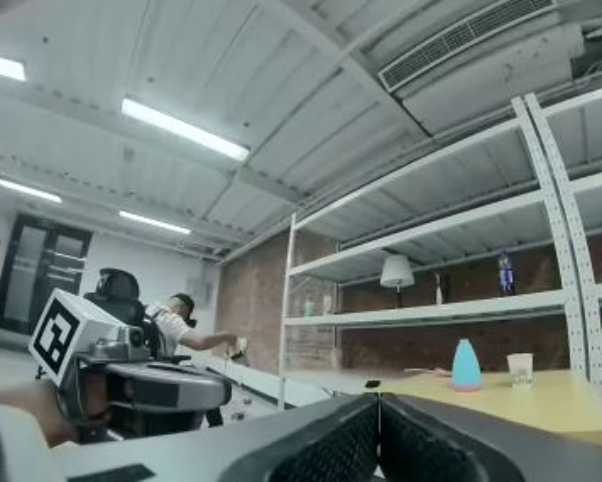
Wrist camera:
Query: Hey, which is nearer the camera, the container at column 467, row 364 or point column 347, row 188?
1. point column 347, row 188 2. the container at column 467, row 364
Result: 2
Query: Hey, which is nearer the camera, point column 440, row 131 or point column 296, row 249?
1. point column 296, row 249 2. point column 440, row 131
Result: 2
Query: Hey, which is nearer the camera, point column 506, row 410 or point column 481, row 102?
1. point column 506, row 410 2. point column 481, row 102
Result: 1
Query: Estimate the real-world distance between the container at column 467, row 364 and point column 347, row 188.
1. 133 cm 2. 187 cm 3. 262 cm
Result: 3
